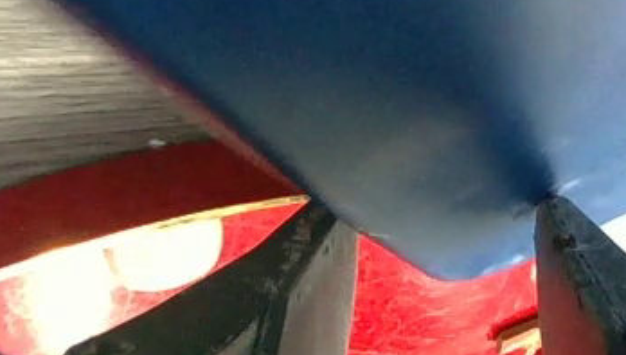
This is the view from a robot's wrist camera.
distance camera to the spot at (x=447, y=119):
10.1 cm.
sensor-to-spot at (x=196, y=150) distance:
16.7 cm.
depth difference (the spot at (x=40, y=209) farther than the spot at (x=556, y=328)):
4.8 cm.
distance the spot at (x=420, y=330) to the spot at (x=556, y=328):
16.1 cm.
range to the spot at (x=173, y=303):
9.5 cm.
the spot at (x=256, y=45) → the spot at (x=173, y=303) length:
3.5 cm.
